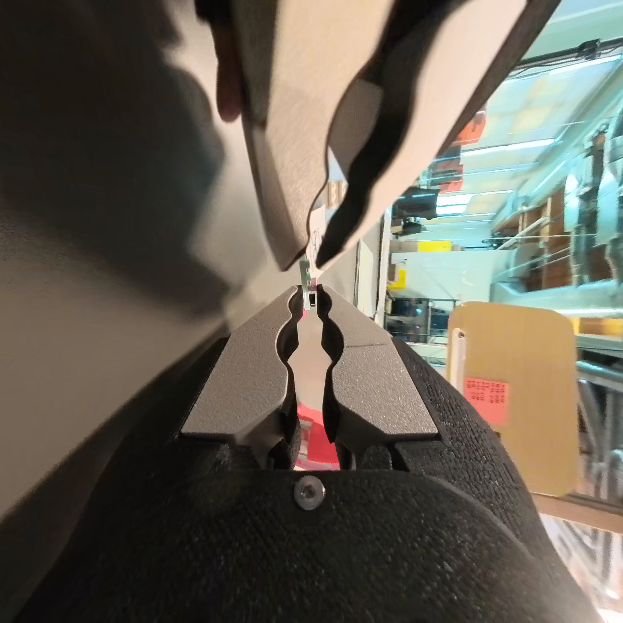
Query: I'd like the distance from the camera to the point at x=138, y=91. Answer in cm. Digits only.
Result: 7.7
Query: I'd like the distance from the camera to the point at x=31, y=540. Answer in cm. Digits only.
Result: 6.1
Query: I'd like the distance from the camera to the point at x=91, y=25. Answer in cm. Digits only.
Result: 6.5
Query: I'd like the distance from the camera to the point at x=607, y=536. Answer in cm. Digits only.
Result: 237.8
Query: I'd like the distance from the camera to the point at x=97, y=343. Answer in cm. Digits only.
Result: 7.1
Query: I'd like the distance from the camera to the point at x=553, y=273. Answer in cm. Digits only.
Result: 459.8
